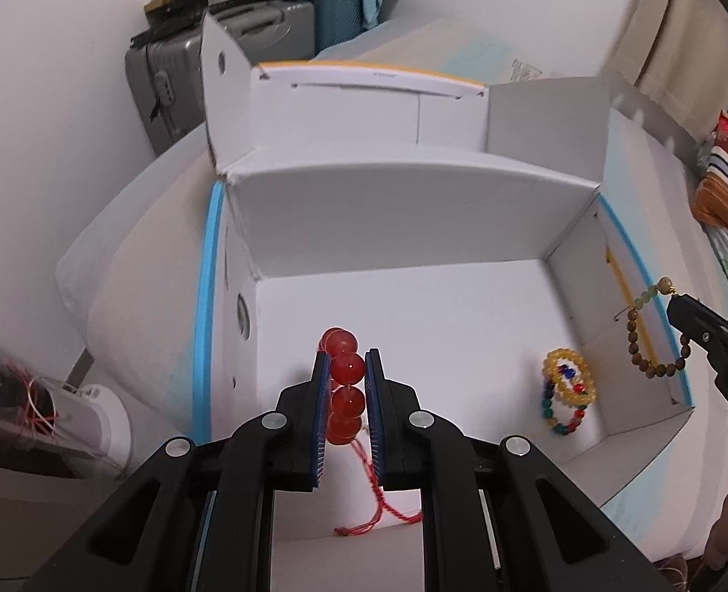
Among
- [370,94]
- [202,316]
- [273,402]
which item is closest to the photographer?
[202,316]

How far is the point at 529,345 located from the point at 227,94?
34.7 cm

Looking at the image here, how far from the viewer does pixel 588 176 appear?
0.243 metres

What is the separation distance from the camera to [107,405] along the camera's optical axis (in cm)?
62.0

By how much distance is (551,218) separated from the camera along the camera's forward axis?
0.263m

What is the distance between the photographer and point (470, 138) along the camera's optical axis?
40.9cm

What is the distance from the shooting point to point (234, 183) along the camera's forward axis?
6.91 inches

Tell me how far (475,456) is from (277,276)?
24.0cm

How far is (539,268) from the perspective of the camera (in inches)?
12.67

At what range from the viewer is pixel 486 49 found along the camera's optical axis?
0.728 meters

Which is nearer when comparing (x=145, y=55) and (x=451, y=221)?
(x=451, y=221)

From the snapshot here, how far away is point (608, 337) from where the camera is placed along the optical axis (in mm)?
240

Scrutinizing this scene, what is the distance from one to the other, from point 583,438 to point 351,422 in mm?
268

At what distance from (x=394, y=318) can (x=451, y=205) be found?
0.350ft

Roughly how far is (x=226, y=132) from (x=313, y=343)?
0.177 meters

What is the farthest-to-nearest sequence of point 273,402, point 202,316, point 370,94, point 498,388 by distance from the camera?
point 370,94 → point 498,388 → point 273,402 → point 202,316

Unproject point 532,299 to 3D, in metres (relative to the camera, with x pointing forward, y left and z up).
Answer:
(0.299, -0.180, -0.004)

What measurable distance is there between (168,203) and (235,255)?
0.178 m

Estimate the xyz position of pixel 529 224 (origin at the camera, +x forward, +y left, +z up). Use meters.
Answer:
(0.268, -0.161, 0.068)

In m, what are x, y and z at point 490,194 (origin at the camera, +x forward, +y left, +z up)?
(0.228, -0.102, 0.080)

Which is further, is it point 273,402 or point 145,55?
point 145,55

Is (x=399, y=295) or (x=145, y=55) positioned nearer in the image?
(x=399, y=295)

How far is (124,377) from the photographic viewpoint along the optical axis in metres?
0.242
